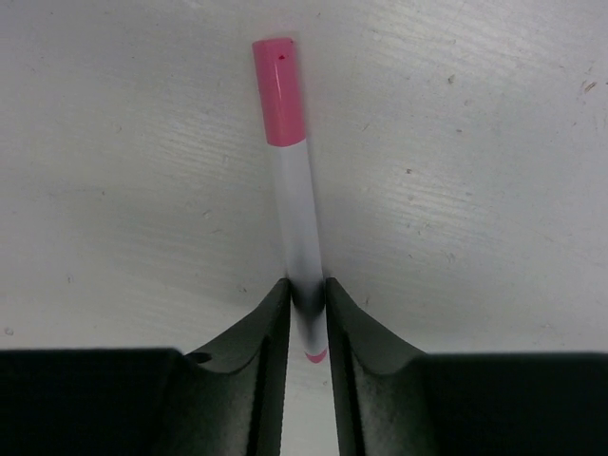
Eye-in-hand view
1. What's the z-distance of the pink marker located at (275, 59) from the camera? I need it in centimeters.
Depth: 11 cm.
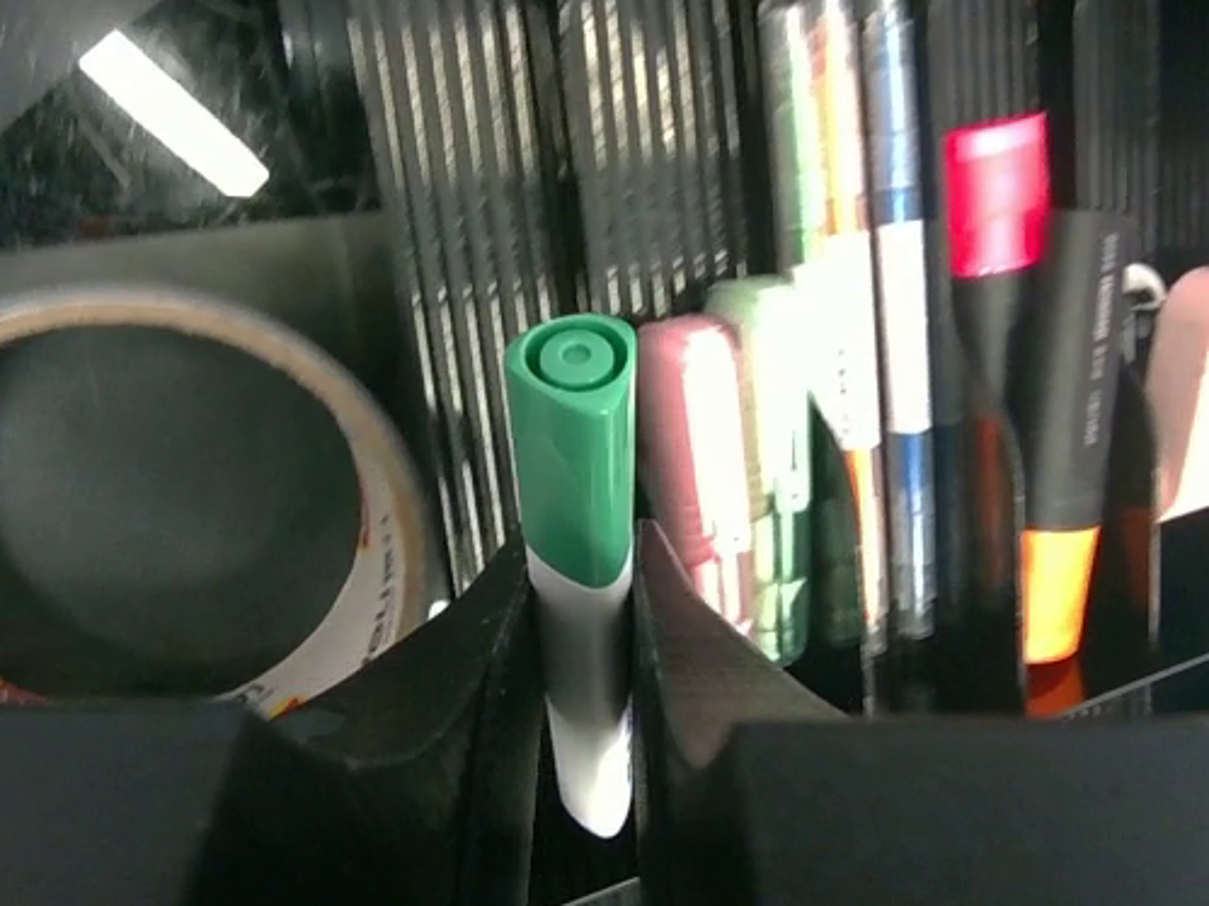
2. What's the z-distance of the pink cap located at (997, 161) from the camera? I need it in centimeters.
Depth: 21 cm.
